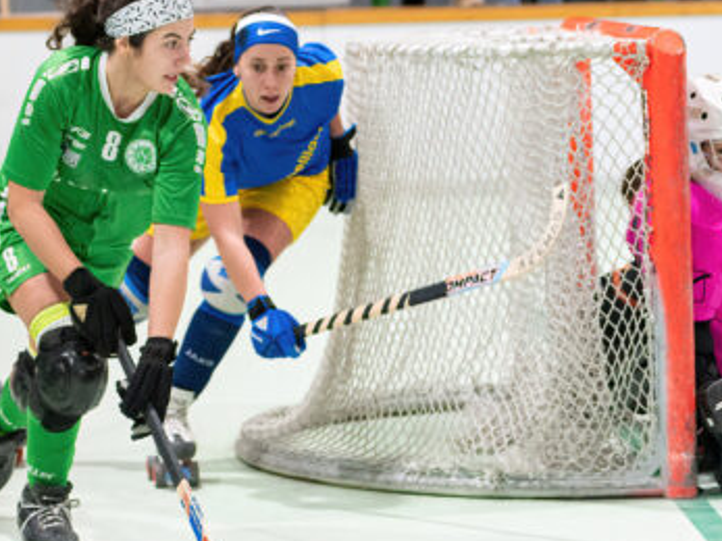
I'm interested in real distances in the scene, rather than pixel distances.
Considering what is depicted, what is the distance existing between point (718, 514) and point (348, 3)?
1381cm

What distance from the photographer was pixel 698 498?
27.2 ft

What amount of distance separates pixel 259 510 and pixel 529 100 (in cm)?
109

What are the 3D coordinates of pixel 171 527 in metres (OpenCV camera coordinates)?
(-0.40, 0.54, 8.05)

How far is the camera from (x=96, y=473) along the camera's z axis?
9034 mm

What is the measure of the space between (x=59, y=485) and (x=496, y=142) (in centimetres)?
170

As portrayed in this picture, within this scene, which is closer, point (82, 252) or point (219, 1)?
point (82, 252)

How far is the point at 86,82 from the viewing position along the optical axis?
283 inches

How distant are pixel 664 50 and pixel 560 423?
0.89 meters

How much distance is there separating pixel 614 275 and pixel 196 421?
2025 millimetres

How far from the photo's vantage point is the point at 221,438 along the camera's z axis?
9787mm

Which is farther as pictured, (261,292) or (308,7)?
(308,7)

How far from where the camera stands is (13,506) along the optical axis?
844 centimetres

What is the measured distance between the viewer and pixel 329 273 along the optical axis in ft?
48.6

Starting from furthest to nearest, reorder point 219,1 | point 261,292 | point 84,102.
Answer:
point 219,1, point 261,292, point 84,102

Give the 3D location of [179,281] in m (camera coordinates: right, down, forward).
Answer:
(-0.34, 0.02, 7.28)

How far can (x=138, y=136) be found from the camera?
727cm

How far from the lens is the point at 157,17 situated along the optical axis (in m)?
7.08

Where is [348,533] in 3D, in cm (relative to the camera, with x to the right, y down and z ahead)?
(-3, 54, 790)

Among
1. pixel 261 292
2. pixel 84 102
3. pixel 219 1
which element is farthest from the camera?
pixel 219 1

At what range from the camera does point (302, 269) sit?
15.0m

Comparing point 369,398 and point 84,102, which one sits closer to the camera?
point 84,102

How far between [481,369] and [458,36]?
0.87 m
